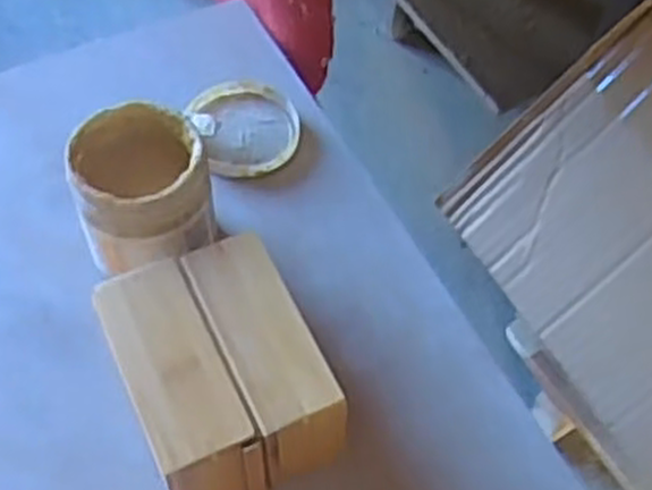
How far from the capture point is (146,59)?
0.732 m

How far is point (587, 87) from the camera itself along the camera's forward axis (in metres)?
0.612

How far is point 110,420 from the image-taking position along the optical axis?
0.561 meters

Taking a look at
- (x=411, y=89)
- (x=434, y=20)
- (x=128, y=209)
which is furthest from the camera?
(x=411, y=89)

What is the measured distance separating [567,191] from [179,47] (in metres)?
0.334

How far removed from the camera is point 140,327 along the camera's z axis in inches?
20.13

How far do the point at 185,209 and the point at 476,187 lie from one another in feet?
0.695

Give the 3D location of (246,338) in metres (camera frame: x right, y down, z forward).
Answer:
(-0.044, 0.052, 0.510)

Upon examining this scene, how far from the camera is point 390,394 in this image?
0.572m

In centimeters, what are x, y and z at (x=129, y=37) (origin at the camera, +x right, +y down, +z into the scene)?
(-15.8, -16.7, 74.7)

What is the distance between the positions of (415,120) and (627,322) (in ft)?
2.161

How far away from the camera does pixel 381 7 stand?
1.364 m

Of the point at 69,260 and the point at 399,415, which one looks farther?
the point at 69,260

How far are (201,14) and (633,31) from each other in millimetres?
358

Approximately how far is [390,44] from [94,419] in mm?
906

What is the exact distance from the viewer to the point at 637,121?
0.585m

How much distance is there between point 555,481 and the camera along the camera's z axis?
0.553 metres

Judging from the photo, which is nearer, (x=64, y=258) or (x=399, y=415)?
(x=399, y=415)

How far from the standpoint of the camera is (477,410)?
1.908ft

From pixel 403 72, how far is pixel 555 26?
0.280m

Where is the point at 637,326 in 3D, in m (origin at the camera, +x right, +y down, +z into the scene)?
(0.199, 0.052, 0.575)

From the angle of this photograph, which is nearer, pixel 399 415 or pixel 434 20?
pixel 399 415

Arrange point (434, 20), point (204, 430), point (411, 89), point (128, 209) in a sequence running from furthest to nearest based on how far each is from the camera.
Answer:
point (411, 89) → point (434, 20) → point (128, 209) → point (204, 430)
